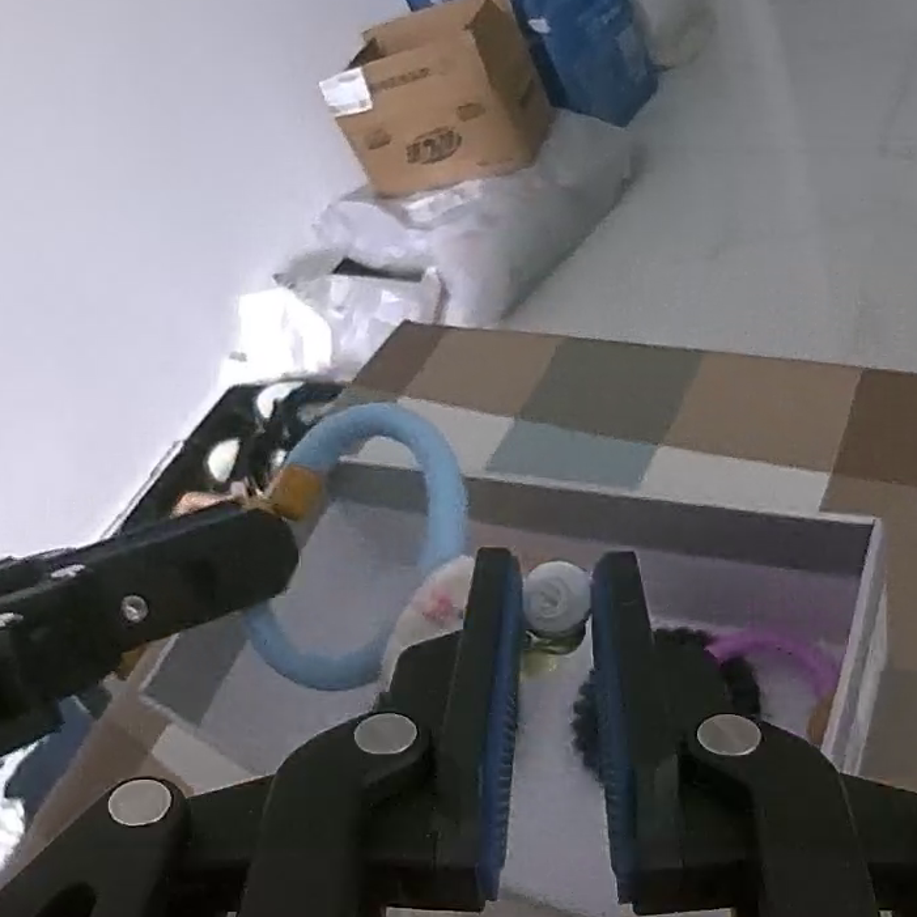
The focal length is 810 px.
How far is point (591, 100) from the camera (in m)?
1.28
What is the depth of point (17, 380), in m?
0.85
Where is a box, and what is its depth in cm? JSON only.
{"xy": [438, 97], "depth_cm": 105.6}
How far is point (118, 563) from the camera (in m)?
0.13
